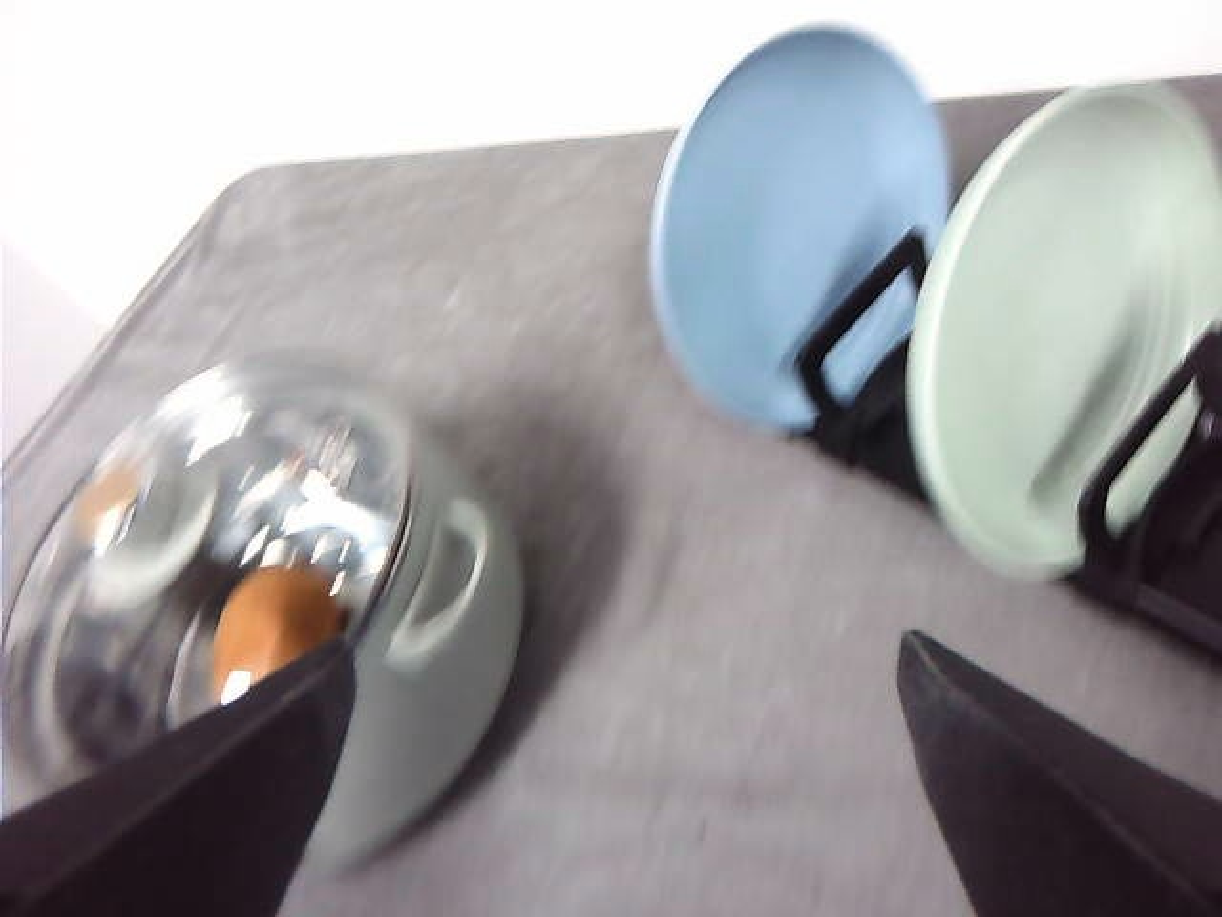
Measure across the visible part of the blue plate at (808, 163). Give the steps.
Physical size ≈ 19.2 cm
Edges: (683, 369), (895, 60)
Size in pixels = sqrt((895 - 683)^2 + (369 - 60)^2) = 375 px
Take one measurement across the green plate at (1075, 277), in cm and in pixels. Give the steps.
Physical size ≈ 19.8 cm
Edges: (943, 516), (1178, 98)
Size in pixels = sqrt((1178 - 943)^2 + (516 - 98)^2) = 480 px
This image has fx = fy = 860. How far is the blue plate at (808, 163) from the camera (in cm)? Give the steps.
Depth = focal length * physical size / size in pixels = 860 * 19.2 / 375 = 44.0 cm
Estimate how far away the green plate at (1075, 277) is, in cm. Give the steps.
Depth = focal length * physical size / size in pixels = 860 * 19.8 / 480 = 35.5 cm
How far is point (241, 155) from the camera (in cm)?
101.9
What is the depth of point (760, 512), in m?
0.498
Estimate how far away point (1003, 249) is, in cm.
35.2
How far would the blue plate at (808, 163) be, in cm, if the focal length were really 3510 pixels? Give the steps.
Depth = focal length * physical size / size in pixels = 3510 * 19.2 / 375 = 179.7 cm
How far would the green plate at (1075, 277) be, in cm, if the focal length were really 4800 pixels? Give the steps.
Depth = focal length * physical size / size in pixels = 4800 * 19.8 / 480 = 198.0 cm
